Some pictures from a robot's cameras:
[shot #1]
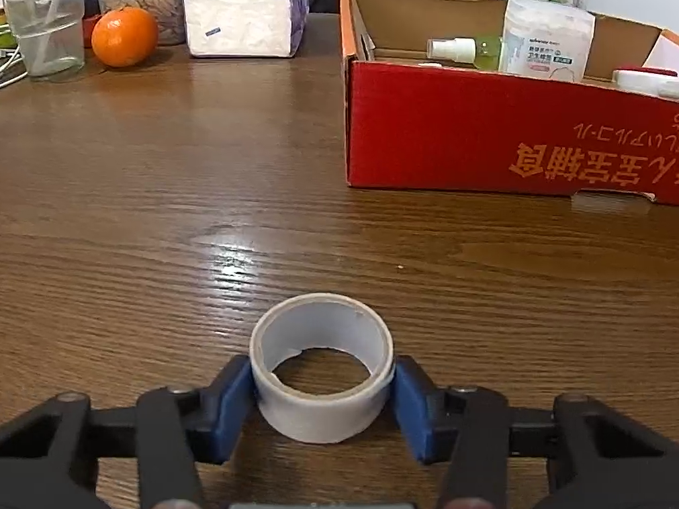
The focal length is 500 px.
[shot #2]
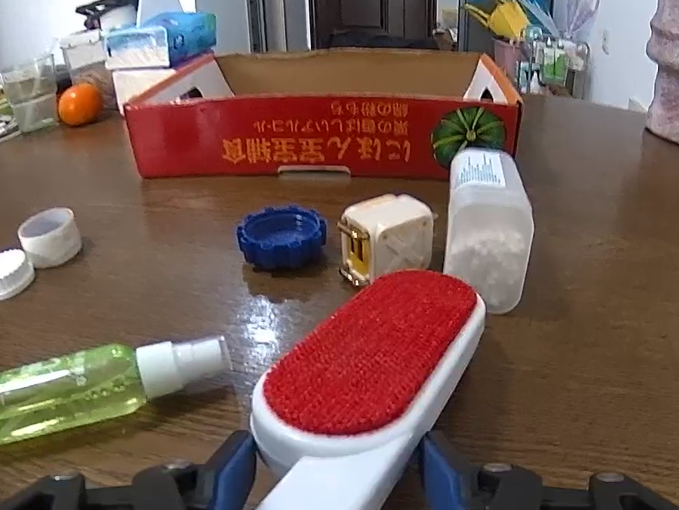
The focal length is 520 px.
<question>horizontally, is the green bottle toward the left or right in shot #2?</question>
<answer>left</answer>
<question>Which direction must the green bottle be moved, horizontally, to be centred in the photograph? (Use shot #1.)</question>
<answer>left</answer>
